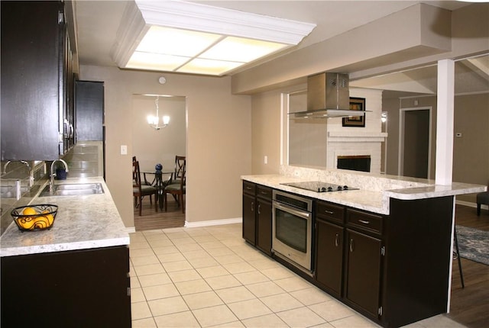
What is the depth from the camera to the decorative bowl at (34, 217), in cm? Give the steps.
Opposite edges: (10, 214), (57, 210)
Real size across the view ≈ 26.0 cm
Apparent size = √((57 − 10)² + (214 − 210)²) = 47 px
Focal length ≈ 390 px
Depth = focal length × real size / apparent size = 390 × 26.0 / 47 = 215.7 cm
